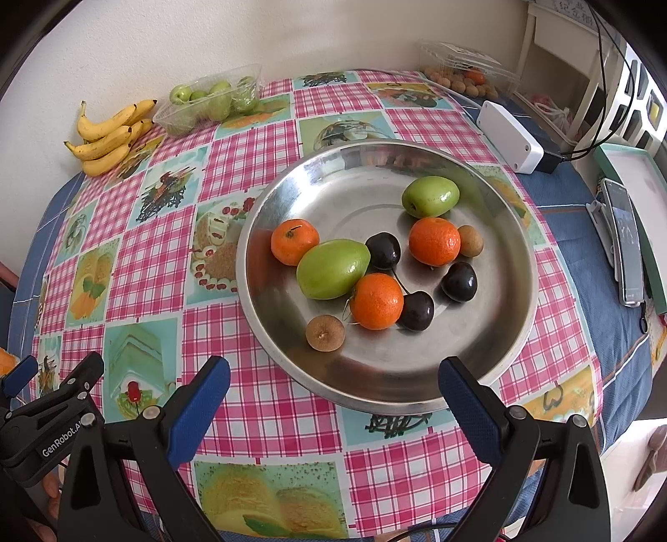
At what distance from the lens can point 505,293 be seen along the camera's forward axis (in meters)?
0.17

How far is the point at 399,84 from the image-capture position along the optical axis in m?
0.33

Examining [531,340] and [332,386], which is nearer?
[332,386]

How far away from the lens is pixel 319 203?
226mm

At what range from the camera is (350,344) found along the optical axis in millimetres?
177

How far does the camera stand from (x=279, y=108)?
1.023 feet

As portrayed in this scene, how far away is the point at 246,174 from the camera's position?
25.9 cm

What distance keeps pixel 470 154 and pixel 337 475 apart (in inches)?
13.93

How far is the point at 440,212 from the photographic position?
7.63 inches

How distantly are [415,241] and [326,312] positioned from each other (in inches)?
3.32

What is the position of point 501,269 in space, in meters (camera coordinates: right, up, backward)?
(0.143, 0.015, -0.182)

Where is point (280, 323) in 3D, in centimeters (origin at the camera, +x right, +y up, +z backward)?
(-3.5, -2.6, -17.2)

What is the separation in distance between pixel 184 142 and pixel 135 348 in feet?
1.02

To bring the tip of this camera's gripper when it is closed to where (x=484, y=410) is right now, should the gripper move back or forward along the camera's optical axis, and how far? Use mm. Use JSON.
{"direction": "back", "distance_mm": 65}

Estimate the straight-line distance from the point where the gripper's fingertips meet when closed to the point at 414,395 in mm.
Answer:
57

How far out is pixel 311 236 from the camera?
187 mm

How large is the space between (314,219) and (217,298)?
0.354 feet

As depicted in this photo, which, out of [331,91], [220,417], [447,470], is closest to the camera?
[447,470]

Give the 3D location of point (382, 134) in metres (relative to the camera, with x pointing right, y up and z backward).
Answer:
(0.061, 0.184, -0.268)

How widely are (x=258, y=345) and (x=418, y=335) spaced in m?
0.12

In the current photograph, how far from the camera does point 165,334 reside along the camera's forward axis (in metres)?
0.19

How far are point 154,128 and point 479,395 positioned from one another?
2.115 ft

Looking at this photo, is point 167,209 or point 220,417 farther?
point 167,209

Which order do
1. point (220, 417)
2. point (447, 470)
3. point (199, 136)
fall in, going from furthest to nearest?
point (199, 136) → point (220, 417) → point (447, 470)

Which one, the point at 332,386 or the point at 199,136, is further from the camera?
the point at 199,136

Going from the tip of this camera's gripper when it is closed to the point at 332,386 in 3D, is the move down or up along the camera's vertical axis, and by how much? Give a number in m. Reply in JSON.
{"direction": "down", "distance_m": 0.021}

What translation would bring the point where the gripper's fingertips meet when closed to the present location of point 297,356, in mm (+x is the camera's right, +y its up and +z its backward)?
(-23, -7, -24)
